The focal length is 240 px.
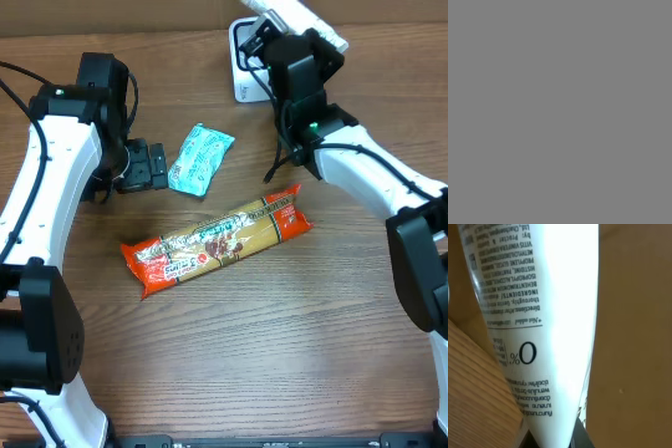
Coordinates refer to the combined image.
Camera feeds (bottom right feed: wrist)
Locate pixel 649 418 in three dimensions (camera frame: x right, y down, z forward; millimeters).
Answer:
(134, 124, 364)

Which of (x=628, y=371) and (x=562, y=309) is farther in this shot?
(x=628, y=371)

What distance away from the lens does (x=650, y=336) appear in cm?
27.2

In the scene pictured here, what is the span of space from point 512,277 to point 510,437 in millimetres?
261

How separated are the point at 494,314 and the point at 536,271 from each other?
1.6 cm

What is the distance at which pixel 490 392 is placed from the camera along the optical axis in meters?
0.28

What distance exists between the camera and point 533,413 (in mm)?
68

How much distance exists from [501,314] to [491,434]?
23.5cm

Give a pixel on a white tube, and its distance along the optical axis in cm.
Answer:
(537, 313), 6.3 cm

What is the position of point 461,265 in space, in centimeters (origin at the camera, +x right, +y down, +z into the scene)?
(-9.6, -6.9, 23.7)

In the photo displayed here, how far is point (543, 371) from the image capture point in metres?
0.07

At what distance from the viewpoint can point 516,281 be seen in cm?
6.1

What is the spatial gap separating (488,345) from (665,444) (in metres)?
0.33

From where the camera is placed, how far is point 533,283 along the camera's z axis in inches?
2.41

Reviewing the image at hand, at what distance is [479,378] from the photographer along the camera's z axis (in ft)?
0.90

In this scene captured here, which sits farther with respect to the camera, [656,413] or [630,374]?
[656,413]

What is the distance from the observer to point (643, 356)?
0.956ft
